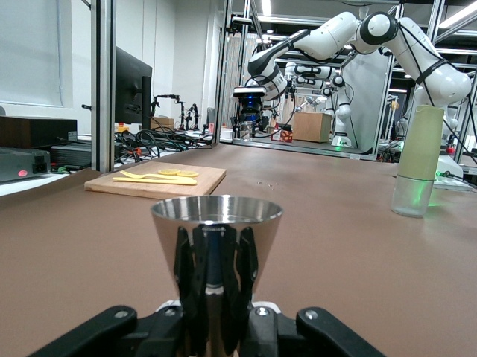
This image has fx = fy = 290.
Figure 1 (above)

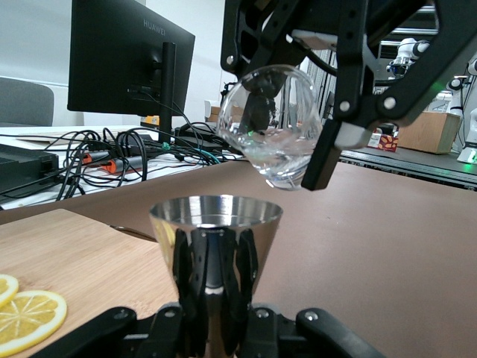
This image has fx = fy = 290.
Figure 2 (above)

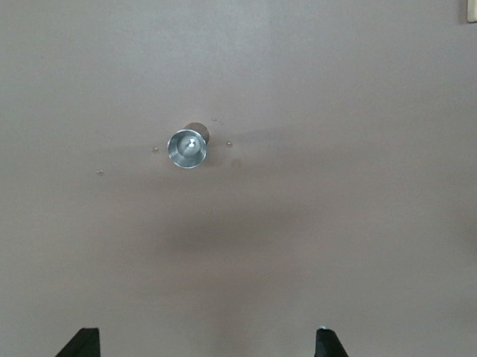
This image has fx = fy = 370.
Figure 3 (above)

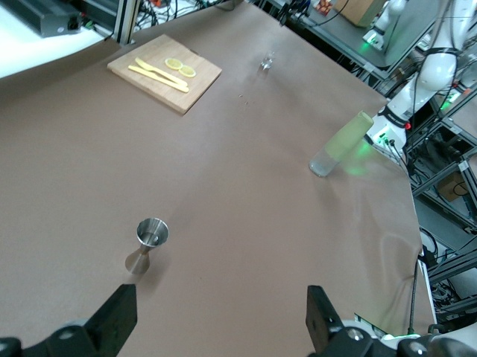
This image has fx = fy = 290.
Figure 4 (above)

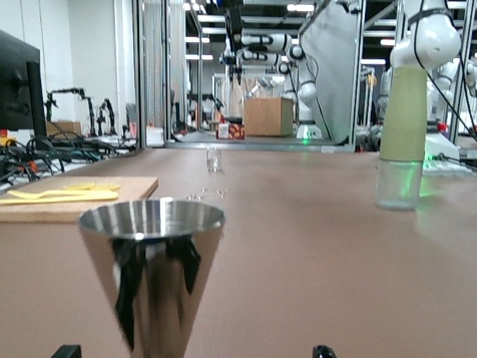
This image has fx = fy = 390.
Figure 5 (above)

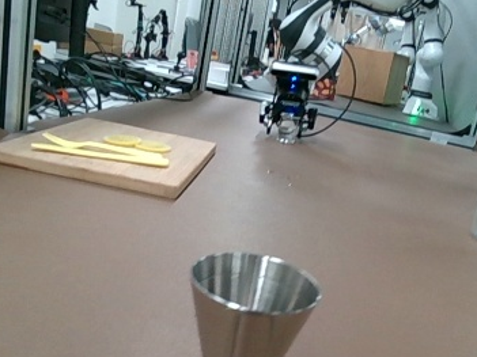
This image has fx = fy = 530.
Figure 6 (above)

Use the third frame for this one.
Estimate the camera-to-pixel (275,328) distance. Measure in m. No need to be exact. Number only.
0.65
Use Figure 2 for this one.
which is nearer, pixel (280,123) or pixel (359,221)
pixel (280,123)
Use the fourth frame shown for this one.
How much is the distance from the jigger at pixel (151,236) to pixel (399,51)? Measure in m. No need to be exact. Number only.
2.76
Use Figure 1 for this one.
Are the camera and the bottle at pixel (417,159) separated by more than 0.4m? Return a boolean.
true
